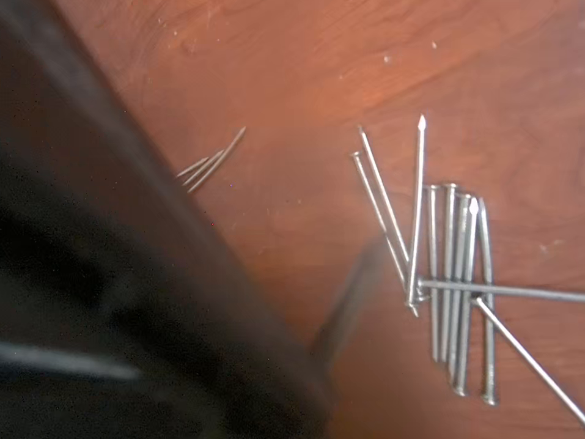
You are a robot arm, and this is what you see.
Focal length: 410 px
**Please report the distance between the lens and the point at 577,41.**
6.2 in

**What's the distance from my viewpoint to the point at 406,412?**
8.6 in

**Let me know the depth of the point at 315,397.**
2.8 in

